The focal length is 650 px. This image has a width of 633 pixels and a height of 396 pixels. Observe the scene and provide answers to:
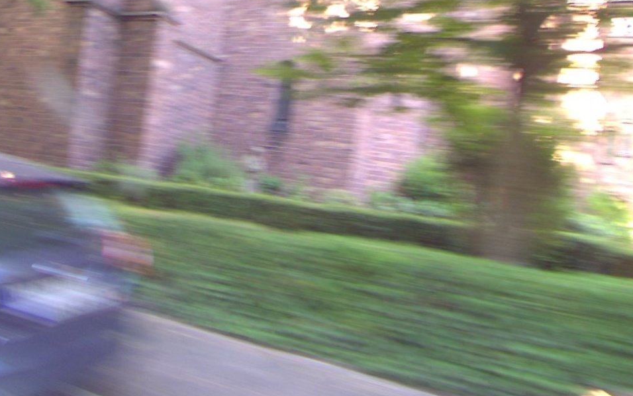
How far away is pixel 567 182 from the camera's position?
10.6 m

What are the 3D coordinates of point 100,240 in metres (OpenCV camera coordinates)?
(-1.17, 0.23, 3.43)

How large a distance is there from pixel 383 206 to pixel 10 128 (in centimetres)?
1032

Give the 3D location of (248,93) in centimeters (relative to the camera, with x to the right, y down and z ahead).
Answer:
(-209, -310, 1993)

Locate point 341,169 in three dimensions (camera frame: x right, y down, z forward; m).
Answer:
(0.66, -0.78, 18.72)

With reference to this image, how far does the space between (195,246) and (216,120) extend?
14.9 metres

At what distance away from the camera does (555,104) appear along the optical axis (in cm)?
934

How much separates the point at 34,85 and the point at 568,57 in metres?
14.4

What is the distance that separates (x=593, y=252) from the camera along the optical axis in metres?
13.6

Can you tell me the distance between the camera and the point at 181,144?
17840 mm

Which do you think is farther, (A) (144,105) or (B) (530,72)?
(A) (144,105)

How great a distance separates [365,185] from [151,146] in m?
6.80

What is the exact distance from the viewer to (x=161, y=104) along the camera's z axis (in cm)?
1592

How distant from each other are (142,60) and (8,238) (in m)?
13.4

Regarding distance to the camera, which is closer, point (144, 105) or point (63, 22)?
point (144, 105)

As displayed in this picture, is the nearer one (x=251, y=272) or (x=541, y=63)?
(x=251, y=272)

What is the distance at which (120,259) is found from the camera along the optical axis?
11.6 ft

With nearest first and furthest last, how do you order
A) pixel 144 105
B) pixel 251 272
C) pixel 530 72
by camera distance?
pixel 251 272, pixel 530 72, pixel 144 105

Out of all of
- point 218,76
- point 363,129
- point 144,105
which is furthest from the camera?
point 218,76

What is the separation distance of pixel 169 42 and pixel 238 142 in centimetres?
474

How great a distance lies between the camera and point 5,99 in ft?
57.0

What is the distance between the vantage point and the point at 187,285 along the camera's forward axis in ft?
19.1

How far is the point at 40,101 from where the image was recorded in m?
16.8
